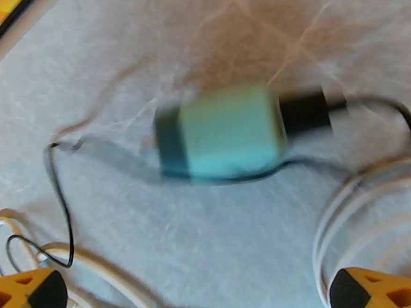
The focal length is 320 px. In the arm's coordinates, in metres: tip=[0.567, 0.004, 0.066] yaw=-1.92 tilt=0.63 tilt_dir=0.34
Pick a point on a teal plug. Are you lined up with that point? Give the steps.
Teal plug: at (227, 132)
Where the gripper would land if lowered vertically: (247, 228)
Gap right in the image ~ 0.004 m
Gap up in the image ~ 0.047 m
Image right, in the arm's axes = (cos(yaw), sin(yaw)) = (cos(-1.92), sin(-1.92)) = (-0.342, -0.940)
Image up, in the arm's axes = (-sin(yaw), cos(yaw)) = (0.940, -0.342)
Move = gap right * image right + gap up * image up = 0.004 * (-0.342, -0.940) + 0.047 * (0.940, -0.342) = (0.043, -0.020) m
Target = tip + move = (0.567, 0.004) + (0.043, -0.020) = (0.610, -0.016) m
Length of the move = sqrt(0.043**2 + (-0.020)**2) = 0.047 m
Lined up (within 0.02 m)? 0.047 >= 0.02, so no
